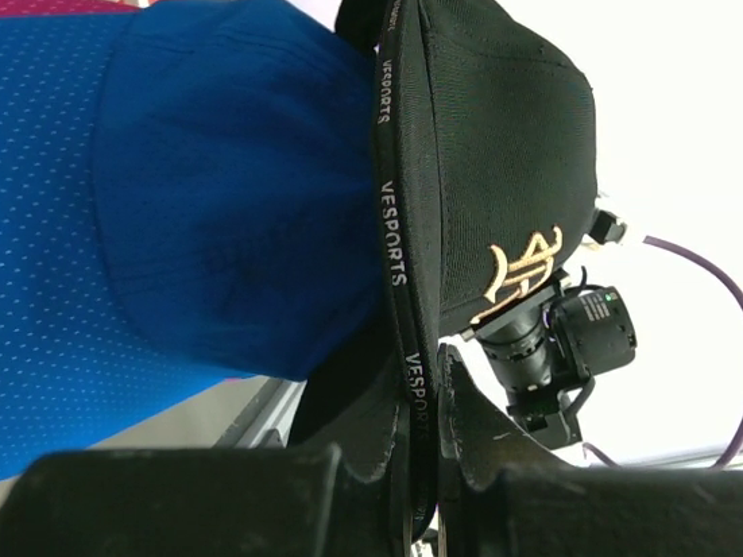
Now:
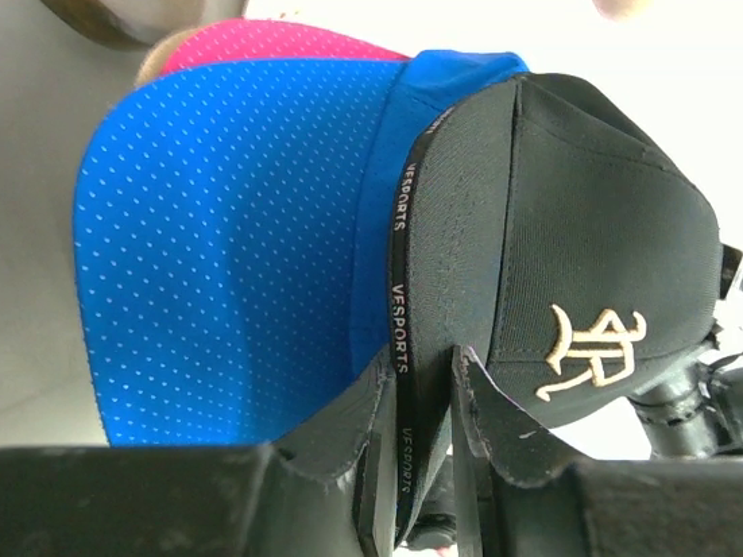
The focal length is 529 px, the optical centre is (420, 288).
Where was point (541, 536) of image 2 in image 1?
on the gripper
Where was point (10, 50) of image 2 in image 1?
out of view
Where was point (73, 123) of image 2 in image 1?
out of view
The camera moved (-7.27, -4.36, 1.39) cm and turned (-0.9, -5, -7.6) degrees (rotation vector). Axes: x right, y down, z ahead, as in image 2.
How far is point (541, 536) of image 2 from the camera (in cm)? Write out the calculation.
In image 1: it moves with the camera, so can't triangulate
Depth ~ 3.8 cm
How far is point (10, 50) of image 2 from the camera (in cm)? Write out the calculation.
In image 1: out of view, so can't triangulate
Depth ~ 20.1 cm
